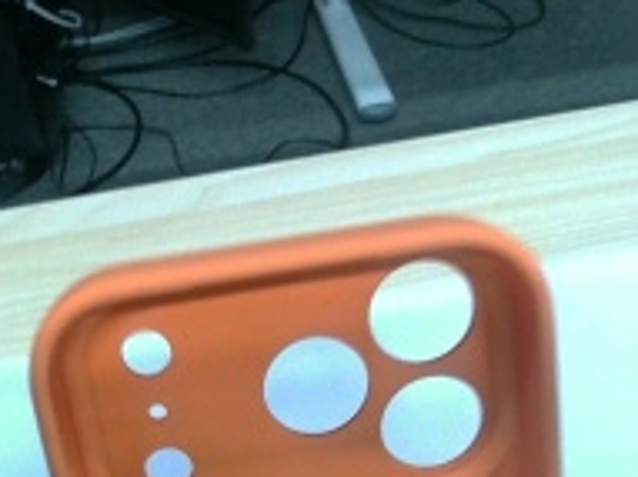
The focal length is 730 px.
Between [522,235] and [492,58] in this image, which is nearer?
[522,235]

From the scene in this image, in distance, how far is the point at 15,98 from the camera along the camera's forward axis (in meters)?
1.132

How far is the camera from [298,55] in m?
1.488

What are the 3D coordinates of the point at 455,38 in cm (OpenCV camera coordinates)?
(26.7, -40.0, 149.5)

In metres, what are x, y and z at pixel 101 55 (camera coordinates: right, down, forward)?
(-0.464, -0.392, 1.507)

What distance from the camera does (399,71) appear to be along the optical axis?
143.4 centimetres

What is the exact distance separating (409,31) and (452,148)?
1242mm

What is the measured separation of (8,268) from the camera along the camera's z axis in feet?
0.969

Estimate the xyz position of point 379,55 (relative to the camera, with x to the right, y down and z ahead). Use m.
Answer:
(0.114, -0.365, 1.470)

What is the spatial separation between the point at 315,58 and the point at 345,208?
3.971ft

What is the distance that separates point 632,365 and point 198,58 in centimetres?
135.8

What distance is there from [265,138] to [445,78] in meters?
0.366

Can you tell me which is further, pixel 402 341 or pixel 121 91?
pixel 121 91

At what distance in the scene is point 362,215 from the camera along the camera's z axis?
0.314 metres

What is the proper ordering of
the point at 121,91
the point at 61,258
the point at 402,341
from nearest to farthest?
the point at 402,341 → the point at 61,258 → the point at 121,91

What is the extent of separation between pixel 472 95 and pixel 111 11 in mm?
792

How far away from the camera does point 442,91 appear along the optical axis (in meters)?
1.390

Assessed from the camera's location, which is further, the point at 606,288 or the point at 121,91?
the point at 121,91

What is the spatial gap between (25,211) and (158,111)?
1104 mm

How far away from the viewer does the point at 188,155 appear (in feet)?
4.283

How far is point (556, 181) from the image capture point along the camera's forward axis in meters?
0.324

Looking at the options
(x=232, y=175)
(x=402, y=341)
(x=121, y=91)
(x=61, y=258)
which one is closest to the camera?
(x=402, y=341)

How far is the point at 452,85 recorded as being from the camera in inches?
55.26
